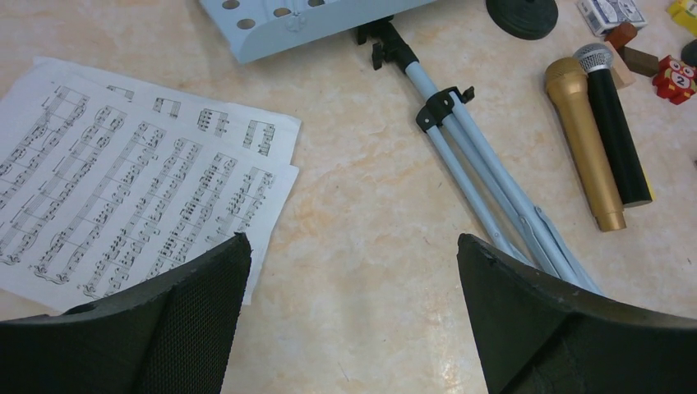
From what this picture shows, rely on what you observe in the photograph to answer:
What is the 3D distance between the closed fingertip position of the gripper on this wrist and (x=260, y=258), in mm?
229

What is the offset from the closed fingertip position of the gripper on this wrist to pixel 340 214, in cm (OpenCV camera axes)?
(-1.5, 0.0, 23.5)

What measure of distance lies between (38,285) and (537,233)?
47.1 centimetres

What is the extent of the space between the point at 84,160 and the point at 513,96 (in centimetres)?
51.6

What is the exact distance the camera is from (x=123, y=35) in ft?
1.348

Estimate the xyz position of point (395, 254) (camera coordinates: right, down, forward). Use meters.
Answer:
(0.044, 0.062, 0.380)

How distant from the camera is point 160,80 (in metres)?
0.401

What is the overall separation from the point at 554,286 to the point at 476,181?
1.158 feet

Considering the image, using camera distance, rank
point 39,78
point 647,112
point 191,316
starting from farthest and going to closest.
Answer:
point 647,112, point 39,78, point 191,316

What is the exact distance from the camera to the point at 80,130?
0.363 m

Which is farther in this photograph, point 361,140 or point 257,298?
point 361,140

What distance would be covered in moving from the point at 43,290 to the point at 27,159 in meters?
0.132

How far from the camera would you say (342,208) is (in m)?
0.387

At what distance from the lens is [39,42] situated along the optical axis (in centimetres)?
39.0

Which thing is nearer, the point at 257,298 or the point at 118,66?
the point at 257,298

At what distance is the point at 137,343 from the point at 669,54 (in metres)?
0.751

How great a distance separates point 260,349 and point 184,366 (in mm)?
260

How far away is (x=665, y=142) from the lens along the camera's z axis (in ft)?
1.650

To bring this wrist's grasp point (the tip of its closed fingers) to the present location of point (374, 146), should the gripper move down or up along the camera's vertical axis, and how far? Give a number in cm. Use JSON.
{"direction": "up", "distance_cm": 7.9}

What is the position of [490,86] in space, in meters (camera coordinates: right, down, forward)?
(0.185, -0.151, 0.481)

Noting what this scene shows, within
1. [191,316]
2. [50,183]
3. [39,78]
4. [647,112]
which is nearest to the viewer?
[191,316]

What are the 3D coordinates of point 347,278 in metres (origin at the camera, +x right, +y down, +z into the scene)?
(-0.007, 0.083, 0.363)

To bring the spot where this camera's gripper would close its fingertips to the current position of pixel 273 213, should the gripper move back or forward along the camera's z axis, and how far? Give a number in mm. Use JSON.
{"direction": "forward", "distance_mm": 219}

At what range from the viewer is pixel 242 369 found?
320 millimetres

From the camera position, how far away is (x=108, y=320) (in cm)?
6.4

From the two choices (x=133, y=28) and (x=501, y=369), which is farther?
(x=133, y=28)

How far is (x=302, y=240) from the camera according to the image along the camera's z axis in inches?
14.50
